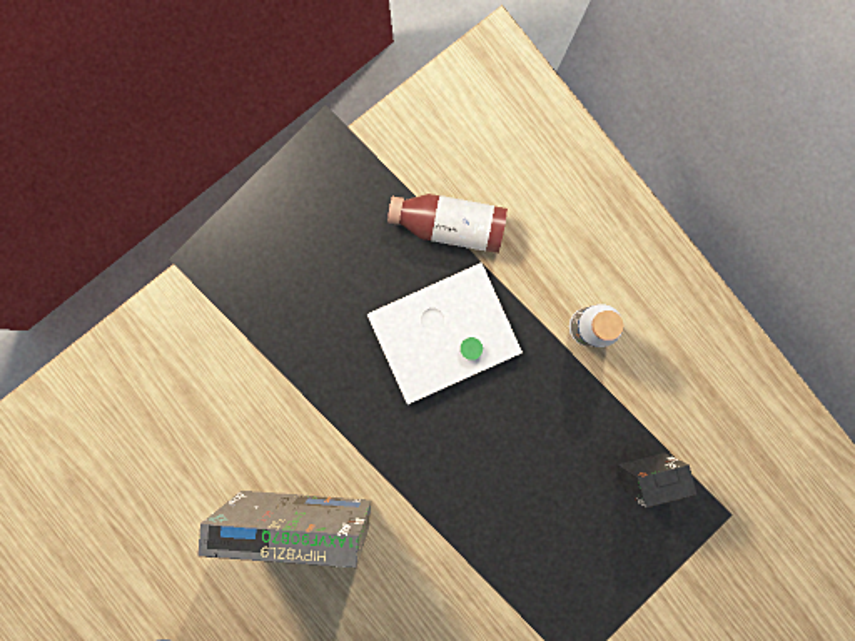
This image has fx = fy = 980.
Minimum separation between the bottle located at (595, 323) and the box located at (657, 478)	13.6 cm
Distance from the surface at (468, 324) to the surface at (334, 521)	26.7 cm
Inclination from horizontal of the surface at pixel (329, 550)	0 degrees
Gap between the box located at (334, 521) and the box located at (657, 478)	28.1 cm
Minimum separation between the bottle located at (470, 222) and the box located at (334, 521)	29.8 cm
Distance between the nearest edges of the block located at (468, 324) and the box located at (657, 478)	16.7 cm
